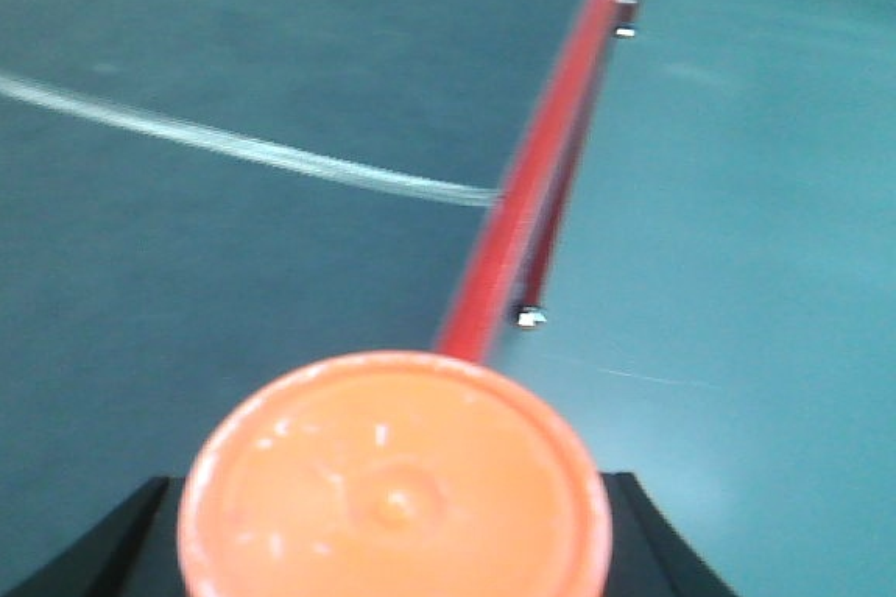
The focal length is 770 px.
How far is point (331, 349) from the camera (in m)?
0.553
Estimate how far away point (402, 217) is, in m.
0.655
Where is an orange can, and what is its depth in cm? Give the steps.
Position in the image: (395, 529)
Edges: (179, 533), (610, 533)
Size in pixels = 610 - 179 = 431 px
Real size ~ 4.9 cm
Distance from the camera = focal length * real size / size in pixels = 770 * 4.9 / 431 = 8.8 cm
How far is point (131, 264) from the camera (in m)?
0.612
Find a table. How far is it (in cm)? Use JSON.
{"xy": [134, 278], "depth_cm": 60.2}
